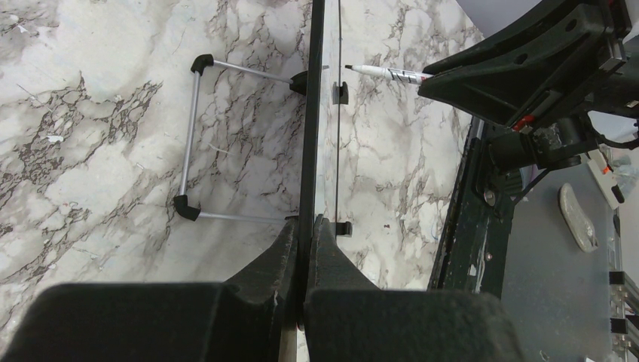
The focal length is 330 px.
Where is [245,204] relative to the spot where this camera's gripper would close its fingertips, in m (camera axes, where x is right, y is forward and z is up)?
(-0.066, 0.157, 0.001)

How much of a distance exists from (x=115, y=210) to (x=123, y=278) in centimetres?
5.2

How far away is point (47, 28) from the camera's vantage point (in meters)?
0.249

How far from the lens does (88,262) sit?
0.758 ft

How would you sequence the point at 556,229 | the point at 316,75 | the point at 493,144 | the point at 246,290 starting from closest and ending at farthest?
the point at 246,290, the point at 316,75, the point at 493,144, the point at 556,229

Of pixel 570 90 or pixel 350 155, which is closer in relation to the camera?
pixel 570 90

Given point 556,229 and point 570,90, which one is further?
point 556,229

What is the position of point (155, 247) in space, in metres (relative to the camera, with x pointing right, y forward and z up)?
(-0.133, 0.257, -0.050)

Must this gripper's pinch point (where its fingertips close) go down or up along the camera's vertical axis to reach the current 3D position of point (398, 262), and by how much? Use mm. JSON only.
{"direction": "down", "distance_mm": 75}

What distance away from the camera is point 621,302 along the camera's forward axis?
75.3cm

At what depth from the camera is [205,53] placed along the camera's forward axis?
0.312 metres

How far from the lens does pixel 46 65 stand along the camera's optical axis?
0.797ft

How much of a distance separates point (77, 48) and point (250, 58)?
15.0cm

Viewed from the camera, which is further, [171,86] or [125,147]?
[171,86]

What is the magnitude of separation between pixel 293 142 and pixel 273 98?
0.171 feet

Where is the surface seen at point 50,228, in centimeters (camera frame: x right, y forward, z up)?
(-18.9, 22.4, -3.0)

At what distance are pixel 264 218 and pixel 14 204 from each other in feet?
0.592

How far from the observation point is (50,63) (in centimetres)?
24.5

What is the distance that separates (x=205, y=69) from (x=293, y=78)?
98 mm

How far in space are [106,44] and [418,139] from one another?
383 millimetres

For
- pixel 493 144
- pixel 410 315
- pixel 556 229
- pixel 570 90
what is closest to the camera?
pixel 410 315

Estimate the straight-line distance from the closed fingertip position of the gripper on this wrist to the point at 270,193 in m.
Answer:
0.180

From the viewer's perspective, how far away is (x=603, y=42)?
0.202 metres

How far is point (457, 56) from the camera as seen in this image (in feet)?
0.875

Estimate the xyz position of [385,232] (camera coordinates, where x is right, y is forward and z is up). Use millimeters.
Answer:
(76, 395, -58)

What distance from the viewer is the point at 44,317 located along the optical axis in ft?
0.109

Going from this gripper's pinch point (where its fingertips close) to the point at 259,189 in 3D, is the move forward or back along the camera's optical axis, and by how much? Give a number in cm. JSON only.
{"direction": "forward", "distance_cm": 16.8}
